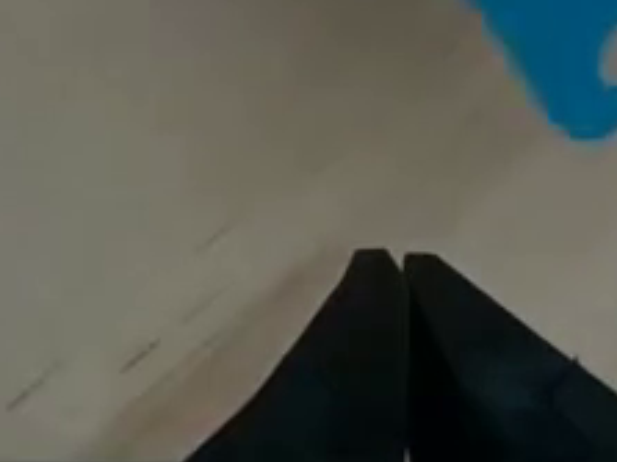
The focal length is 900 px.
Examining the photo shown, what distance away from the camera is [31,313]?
18.1 centimetres

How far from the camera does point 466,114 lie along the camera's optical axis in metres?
0.176

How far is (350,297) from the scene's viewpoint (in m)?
0.093

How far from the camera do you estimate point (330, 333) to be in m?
0.083

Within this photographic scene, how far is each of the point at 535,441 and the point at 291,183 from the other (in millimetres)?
118

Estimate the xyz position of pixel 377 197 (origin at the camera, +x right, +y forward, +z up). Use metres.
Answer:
(0.014, 0.180, 0.007)

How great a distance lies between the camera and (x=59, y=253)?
178 mm

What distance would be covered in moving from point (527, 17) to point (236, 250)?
8.3cm

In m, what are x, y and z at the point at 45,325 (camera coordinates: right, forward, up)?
(-0.052, 0.182, -0.018)

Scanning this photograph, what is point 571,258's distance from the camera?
187 mm

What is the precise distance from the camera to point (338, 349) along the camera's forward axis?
0.079 metres

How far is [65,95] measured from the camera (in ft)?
0.554

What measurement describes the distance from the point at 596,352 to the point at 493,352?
0.410 ft

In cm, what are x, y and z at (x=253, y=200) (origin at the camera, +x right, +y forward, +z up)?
(-1.1, 17.8, 0.6)

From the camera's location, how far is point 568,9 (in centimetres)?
12.0

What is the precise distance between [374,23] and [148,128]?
0.048m
